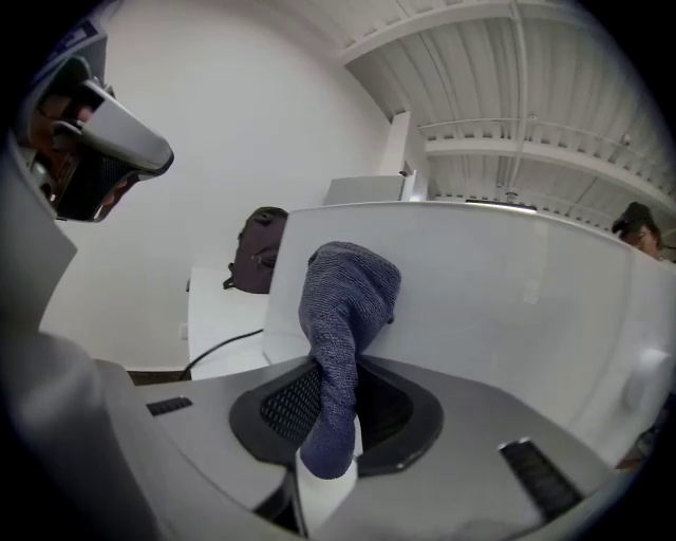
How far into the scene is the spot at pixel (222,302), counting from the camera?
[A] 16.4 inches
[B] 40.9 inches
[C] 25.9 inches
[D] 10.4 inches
A
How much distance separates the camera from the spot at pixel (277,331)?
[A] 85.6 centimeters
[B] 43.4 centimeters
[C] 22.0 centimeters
C
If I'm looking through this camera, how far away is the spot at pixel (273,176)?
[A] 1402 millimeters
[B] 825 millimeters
B
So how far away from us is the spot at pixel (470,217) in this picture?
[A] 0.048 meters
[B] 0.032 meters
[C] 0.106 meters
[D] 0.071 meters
D
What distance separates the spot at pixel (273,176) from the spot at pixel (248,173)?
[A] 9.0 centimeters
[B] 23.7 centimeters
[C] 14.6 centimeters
C
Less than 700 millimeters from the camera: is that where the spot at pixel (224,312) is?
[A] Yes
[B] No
A
